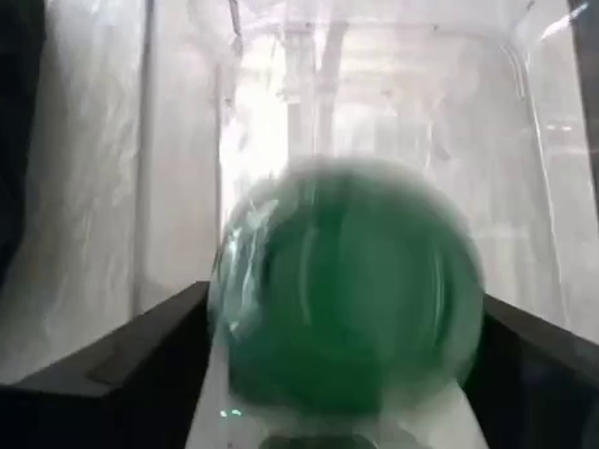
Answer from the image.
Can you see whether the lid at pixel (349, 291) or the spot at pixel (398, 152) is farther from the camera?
The spot at pixel (398, 152)
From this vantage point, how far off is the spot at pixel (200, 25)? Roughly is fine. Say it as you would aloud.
Twenty centimetres
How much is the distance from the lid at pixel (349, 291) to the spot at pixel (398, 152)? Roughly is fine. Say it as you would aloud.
Thirteen centimetres
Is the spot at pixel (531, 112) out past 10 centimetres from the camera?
Yes
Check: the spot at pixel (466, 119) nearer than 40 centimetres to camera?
Yes
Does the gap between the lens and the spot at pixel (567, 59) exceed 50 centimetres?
No
